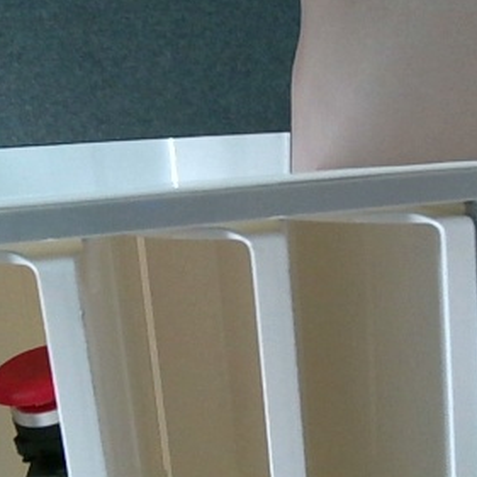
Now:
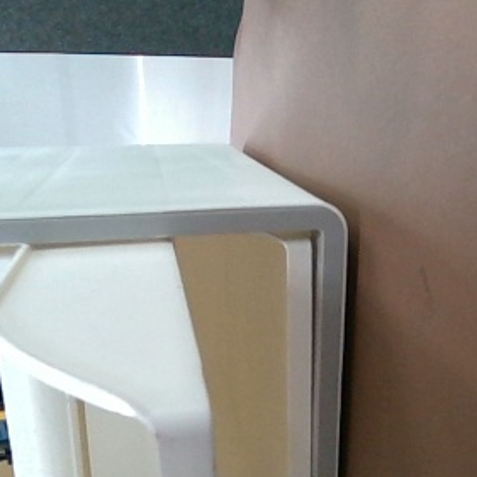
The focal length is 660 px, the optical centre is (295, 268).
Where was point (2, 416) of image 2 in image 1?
out of view
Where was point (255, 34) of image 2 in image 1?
[324, 45]
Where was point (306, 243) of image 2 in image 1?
[464, 220]
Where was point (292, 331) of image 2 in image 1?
[451, 347]
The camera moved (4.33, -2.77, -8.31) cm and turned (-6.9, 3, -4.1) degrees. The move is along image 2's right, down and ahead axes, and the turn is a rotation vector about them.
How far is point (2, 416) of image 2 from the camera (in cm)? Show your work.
Match in image 1: out of view, so can't triangulate
Depth: about 32.8 cm
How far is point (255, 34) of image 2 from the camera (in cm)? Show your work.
Match in image 1: (324, 45)
Lens distortion: small
With the camera's turn undone = (324, 45) rotated by (6.9, -3, 4.1) degrees = (310, -46)
Disparity in y = -46 - 34 = -80 px
Pixels from centre = -46 - 268 = -314 px
Depth = (focal length * move down - pixels from centre * move ahead) / disparity = (660 * (-2.77) - (-314) * (-8.31)) / (-80) = (-1828.2 - 2609.34) / (-80) = -4437.54 / (-80) = 55.5 cm
